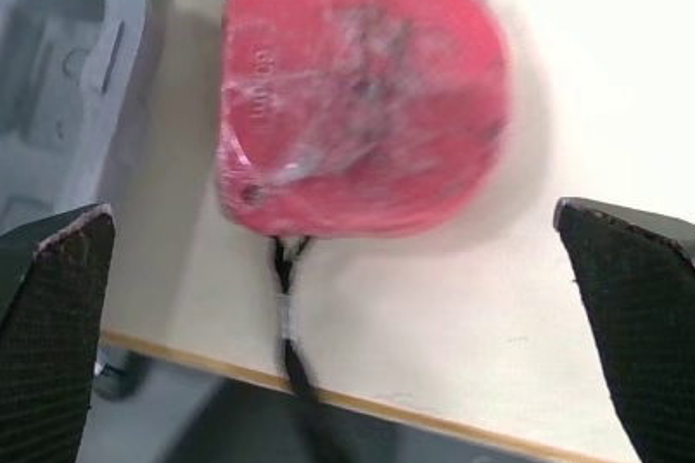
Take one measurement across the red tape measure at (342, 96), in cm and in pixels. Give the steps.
Real size ≈ 6.3 cm
Opposite edges: (220, 102), (508, 88)
Size in the image = sqrt((508 - 220)^2 + (102 - 88)^2) = 288 px
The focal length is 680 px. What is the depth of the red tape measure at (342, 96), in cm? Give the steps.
Depth = focal length * real size / size in the image = 680 * 6.3 / 288 = 14.9 cm
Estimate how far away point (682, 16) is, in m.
0.163
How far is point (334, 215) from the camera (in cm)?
14.6
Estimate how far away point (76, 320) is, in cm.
8.3
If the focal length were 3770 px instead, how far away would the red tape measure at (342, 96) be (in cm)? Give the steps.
Depth = focal length * real size / size in the image = 3770 * 6.3 / 288 = 82.5 cm
